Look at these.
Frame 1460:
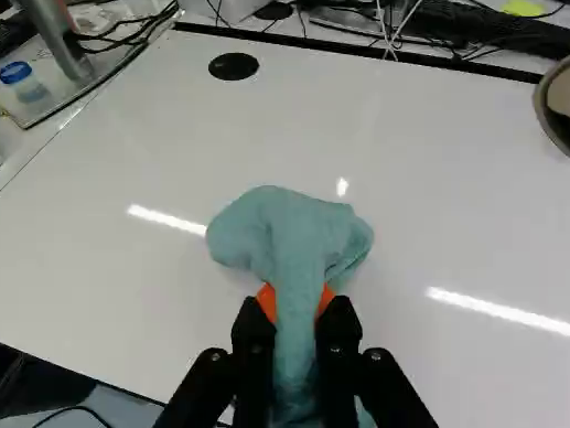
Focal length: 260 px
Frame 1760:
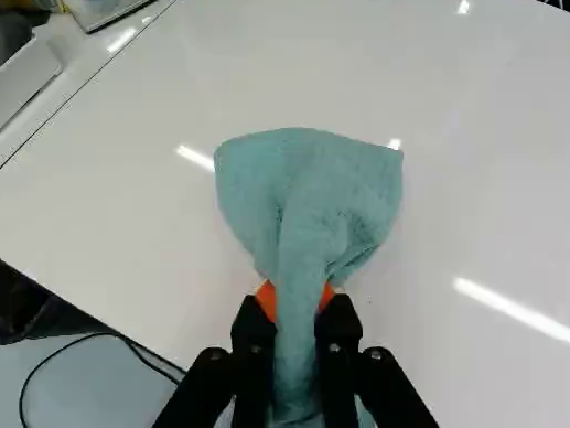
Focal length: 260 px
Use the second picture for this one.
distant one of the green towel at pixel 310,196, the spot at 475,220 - The spot at 475,220
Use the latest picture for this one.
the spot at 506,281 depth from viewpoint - 7.8 inches
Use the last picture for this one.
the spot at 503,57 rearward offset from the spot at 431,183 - 2.9 inches
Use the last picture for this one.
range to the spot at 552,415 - 6.1 inches
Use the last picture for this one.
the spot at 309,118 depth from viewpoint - 11.0 inches
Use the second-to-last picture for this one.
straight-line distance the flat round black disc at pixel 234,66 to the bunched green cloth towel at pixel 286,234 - 17.9 inches
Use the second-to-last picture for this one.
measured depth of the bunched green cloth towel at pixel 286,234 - 5.9 inches
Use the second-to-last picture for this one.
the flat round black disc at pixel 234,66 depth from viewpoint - 19.8 inches
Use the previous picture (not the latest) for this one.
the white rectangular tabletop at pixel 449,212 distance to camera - 12.3 inches
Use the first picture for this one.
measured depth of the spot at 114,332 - 9.5 inches
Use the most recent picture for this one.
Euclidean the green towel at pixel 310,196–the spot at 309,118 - 5.4 inches
